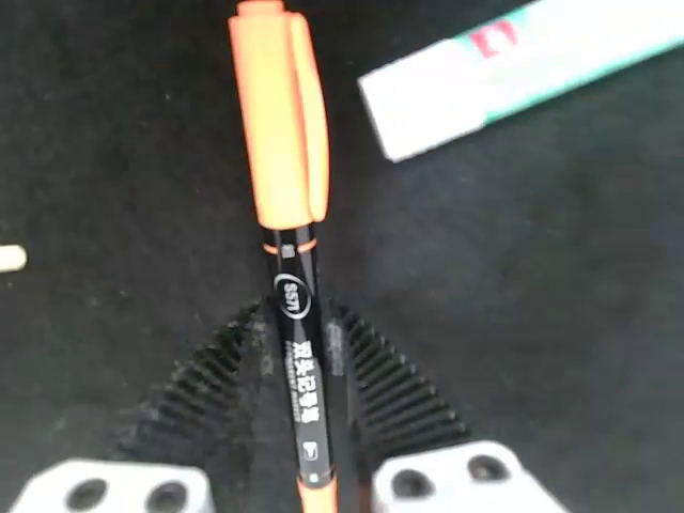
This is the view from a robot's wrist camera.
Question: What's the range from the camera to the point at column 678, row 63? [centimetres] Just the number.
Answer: 12.3

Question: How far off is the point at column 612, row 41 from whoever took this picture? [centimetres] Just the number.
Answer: 11.1

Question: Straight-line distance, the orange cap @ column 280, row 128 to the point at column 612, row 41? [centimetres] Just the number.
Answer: 7.9

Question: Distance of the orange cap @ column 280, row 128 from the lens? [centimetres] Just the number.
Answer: 10.5

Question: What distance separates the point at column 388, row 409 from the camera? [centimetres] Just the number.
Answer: 9.5

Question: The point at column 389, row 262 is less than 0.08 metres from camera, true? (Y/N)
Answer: N

